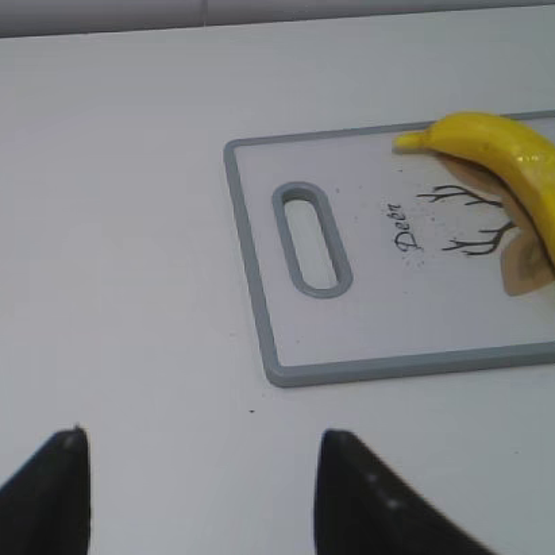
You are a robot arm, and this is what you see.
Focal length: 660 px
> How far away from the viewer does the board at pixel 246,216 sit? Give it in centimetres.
47.4
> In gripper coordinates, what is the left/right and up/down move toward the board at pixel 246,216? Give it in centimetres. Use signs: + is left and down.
(-3.6, 3.4)
